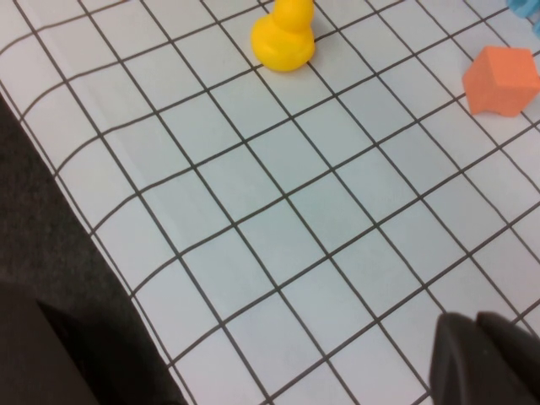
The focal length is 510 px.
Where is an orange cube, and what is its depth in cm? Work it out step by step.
Location: (501, 80)
Opposite edges: (498, 113), (504, 47)
Size in the image = sqrt((504 - 498)**2 + (113 - 47)**2) = 66 px
Real size ~ 4.6 cm
Depth = focal length * real size / size in the image = 510 * 4.6 / 66 = 35.5 cm
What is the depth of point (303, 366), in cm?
28.8
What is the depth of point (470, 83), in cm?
38.2
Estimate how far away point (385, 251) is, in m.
0.324
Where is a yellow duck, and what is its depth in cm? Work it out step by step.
Location: (282, 35)
Opposite edges: (251, 35), (313, 35)
Size in the image = 313 - 251 = 62 px
Real size ~ 4.4 cm
Depth = focal length * real size / size in the image = 510 * 4.4 / 62 = 36.2 cm
